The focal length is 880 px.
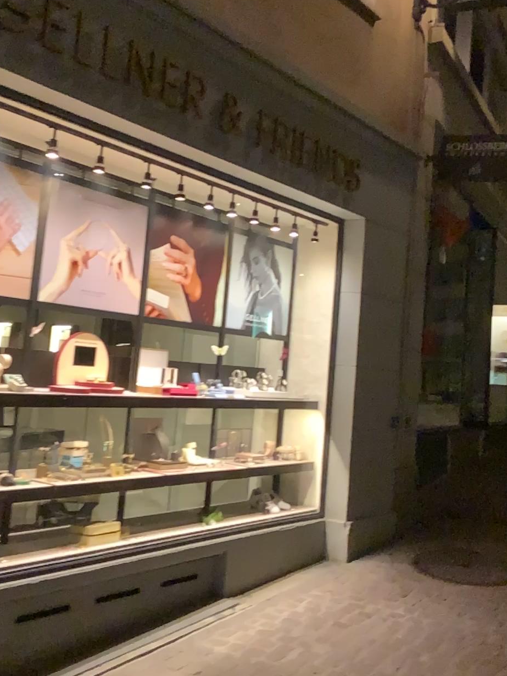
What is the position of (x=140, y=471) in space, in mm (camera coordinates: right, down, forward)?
(-595, 698, 4681)

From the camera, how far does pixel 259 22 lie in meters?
4.79

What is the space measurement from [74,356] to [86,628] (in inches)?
51.1

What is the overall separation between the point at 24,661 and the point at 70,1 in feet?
9.06

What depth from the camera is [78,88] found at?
3.63m

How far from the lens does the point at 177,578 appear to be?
4662mm

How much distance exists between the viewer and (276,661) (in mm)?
4045

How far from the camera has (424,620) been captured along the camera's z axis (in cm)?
462

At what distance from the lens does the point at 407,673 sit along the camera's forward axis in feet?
13.0

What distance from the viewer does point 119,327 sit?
4.77 meters

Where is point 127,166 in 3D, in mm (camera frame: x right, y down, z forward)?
(-640, -870, 4417)

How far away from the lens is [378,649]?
422cm

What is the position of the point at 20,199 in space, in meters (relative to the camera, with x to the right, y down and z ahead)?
(-1.09, -0.65, 4.10)

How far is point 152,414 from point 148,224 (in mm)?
1074

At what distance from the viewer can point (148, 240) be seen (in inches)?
192
